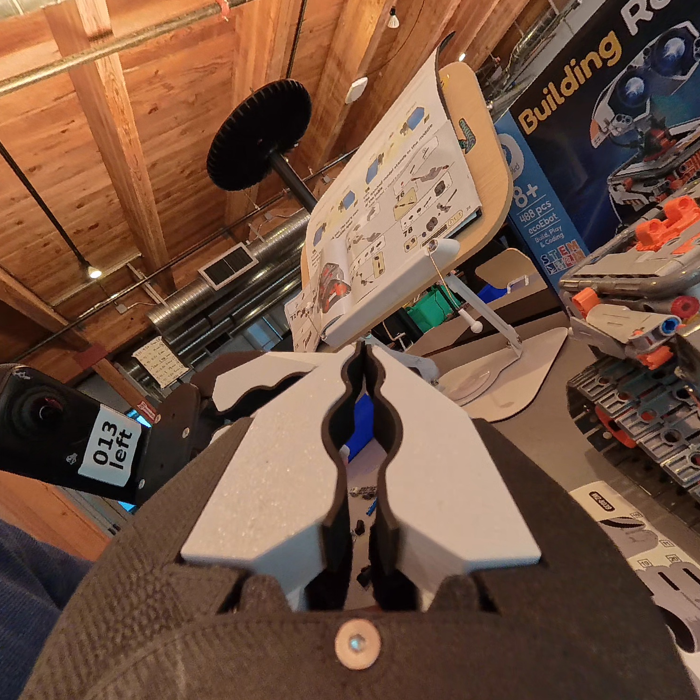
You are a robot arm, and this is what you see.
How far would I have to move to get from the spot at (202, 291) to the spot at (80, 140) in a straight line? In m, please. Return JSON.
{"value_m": 2.19}
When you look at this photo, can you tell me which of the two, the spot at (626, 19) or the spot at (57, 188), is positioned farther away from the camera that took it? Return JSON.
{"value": "spot at (57, 188)"}
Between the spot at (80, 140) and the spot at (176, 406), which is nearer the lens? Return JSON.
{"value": "spot at (176, 406)"}
